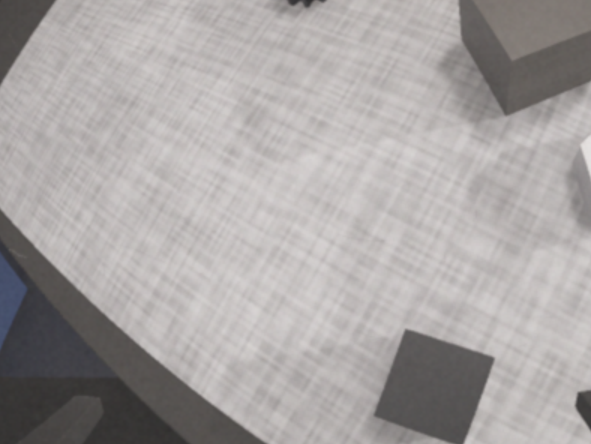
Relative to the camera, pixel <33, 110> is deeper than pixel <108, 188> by 46 mm.
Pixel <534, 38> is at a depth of 156 mm.
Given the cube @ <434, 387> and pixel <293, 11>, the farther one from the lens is pixel <293, 11>.
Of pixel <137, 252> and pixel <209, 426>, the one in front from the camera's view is pixel <209, 426>.
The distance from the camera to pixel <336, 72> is 234 mm.
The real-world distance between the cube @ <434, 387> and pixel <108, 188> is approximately 203 mm.
